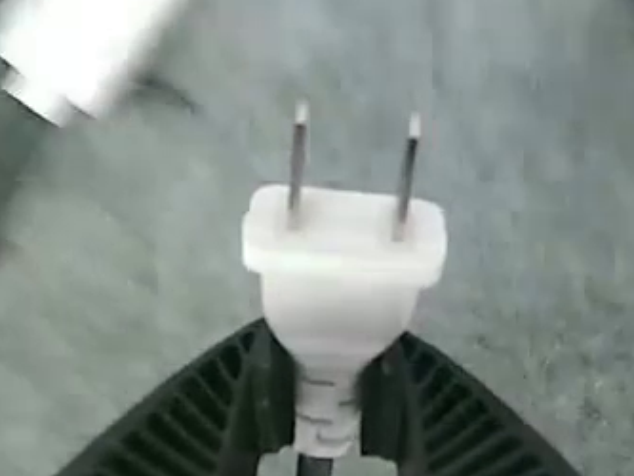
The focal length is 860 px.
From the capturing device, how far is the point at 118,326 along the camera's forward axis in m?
0.270

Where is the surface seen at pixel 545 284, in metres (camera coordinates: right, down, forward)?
(0.073, 0.015, 0.271)

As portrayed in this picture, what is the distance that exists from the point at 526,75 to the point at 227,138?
96mm

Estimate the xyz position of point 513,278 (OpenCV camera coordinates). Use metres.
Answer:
(0.063, 0.013, 0.270)

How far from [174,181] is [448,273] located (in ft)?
0.295

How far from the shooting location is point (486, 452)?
4.02 inches

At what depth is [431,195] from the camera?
0.880ft

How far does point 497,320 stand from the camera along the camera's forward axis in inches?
10.68

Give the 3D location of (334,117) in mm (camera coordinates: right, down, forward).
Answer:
(5, -38, 266)

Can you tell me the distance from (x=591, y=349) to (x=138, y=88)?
16.4cm

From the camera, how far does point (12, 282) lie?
0.269m

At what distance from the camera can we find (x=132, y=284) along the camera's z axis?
0.884ft

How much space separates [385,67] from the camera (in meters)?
0.266

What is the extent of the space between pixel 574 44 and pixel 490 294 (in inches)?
3.30

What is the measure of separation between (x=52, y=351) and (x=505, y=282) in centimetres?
14.1

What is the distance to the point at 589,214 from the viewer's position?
0.269 metres

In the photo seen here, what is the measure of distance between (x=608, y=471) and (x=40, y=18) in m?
0.222

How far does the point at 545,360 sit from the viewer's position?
0.272m
